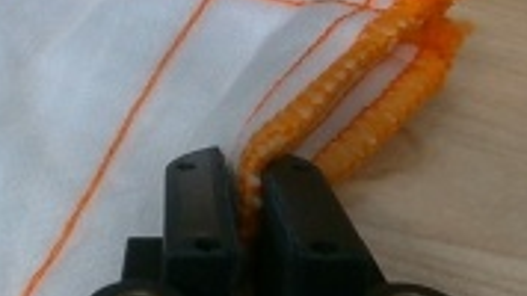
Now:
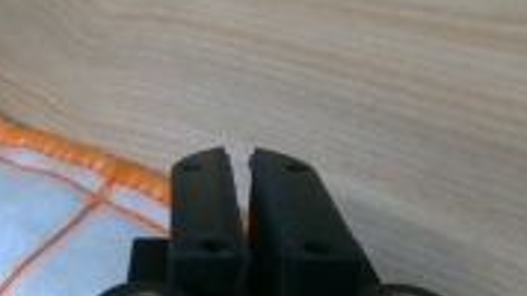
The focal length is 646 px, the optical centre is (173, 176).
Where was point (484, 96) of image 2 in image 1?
out of view
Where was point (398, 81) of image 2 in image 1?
out of view
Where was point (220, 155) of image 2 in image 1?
on the gripper
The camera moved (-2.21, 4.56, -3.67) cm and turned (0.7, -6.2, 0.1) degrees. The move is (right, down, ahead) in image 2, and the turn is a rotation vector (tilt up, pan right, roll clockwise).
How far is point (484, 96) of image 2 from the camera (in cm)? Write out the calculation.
Same point in image 1: out of view, so can't triangulate
Depth: about 13.8 cm
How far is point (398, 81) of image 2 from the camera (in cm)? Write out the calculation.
Same point in image 1: out of view, so can't triangulate
Depth: about 14.5 cm
